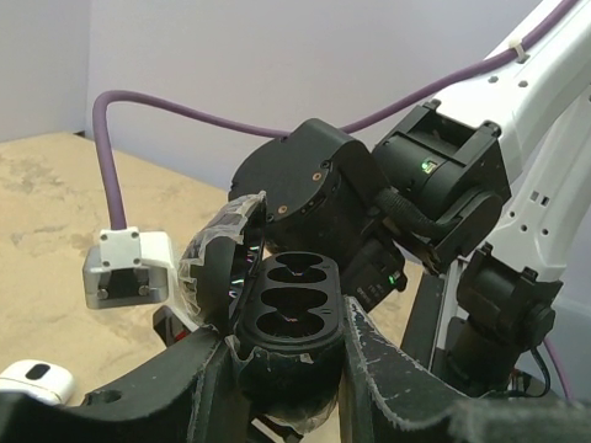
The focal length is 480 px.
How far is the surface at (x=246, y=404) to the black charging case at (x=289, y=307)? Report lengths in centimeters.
2.7 centimeters

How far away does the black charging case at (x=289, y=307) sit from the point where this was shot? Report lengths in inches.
5.1 inches

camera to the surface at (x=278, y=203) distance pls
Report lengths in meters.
0.223 meters

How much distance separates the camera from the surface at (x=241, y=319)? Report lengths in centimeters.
11.8 centimeters

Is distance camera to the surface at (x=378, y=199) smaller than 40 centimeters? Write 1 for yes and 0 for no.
1

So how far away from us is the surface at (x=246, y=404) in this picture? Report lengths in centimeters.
11.6 centimeters

